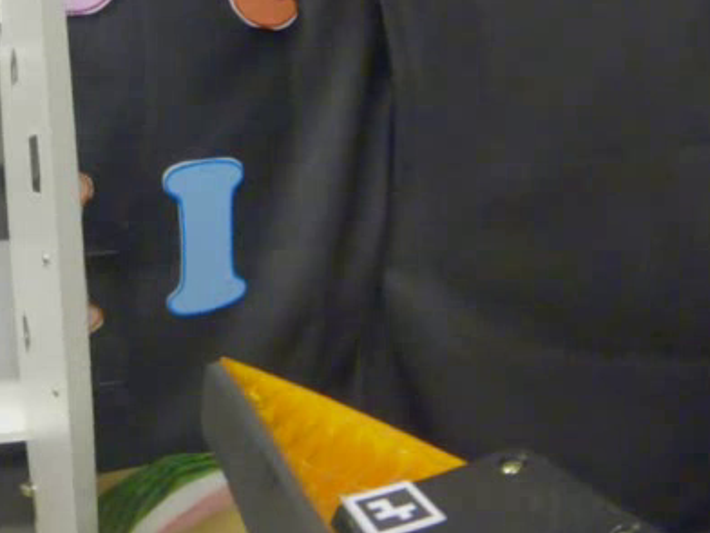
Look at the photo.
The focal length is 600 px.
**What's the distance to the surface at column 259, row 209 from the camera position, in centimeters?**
The surface at column 259, row 209 sits about 106.9 cm away.

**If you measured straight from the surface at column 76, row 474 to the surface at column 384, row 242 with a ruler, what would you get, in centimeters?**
It comes to 99.6 cm.

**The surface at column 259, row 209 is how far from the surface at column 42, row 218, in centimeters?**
Close to 76.9 cm.

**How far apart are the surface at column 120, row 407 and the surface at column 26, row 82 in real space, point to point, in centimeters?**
That's roughly 79.6 cm.

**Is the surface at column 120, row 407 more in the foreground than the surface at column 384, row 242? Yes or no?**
yes

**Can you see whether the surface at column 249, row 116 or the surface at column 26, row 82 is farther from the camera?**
The surface at column 249, row 116 sits farther back.

